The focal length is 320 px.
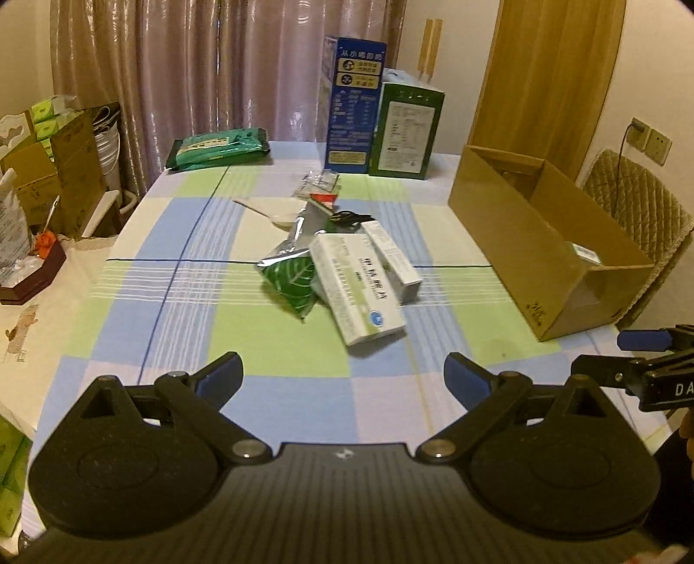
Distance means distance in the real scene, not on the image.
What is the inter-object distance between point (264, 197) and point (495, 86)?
2.200ft

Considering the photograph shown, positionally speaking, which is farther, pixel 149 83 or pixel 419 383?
pixel 149 83

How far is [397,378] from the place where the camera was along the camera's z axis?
321mm

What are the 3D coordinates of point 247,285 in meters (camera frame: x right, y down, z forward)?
(-0.121, 0.010, 0.396)

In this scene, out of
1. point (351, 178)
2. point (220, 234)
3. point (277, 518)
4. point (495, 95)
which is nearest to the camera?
point (277, 518)

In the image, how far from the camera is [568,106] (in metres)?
0.725

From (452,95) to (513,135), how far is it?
23.0 centimetres

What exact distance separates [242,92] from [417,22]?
858mm

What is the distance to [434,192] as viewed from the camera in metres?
0.637

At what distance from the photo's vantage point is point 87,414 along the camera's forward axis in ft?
0.204

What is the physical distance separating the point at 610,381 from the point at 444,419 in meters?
0.179

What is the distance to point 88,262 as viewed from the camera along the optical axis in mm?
745

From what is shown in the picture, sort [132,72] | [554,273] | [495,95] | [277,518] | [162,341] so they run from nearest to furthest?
1. [277,518]
2. [162,341]
3. [554,273]
4. [495,95]
5. [132,72]

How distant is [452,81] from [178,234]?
900 mm

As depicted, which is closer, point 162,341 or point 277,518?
point 277,518

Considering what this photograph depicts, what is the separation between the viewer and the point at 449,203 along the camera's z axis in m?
0.602

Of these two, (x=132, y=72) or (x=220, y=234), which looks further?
(x=132, y=72)

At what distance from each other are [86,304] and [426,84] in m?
0.718

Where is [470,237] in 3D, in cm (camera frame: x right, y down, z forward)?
(22.0, -6.9, 53.3)

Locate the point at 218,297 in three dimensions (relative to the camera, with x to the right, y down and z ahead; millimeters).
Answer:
(-153, 24, 374)

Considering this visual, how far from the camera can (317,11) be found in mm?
1085

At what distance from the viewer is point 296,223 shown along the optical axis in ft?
1.462

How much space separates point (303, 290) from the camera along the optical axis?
373mm
